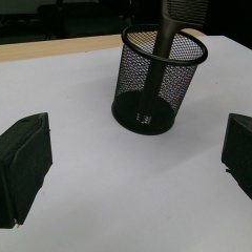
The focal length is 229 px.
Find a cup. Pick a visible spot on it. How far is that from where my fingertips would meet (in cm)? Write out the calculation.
Where the fingertips would meet: pixel (143, 130), depth ≈ 11.2 cm
Cup: pixel (160, 79), depth ≈ 22.0 cm
Ahead = object depth − fingertip depth = 22.0 − 11.2 = 10.8 cm
Right of the fingertips ≈ 2.6 cm
Down from the fingertips ≈ -4.7 cm
Distance = √(ahead² + right² + down²) = √(10.8² + 2.6² + (-4.7)²) = 12.1 cm
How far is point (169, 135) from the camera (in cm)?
27.7
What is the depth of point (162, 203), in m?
0.21
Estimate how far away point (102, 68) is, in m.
0.36
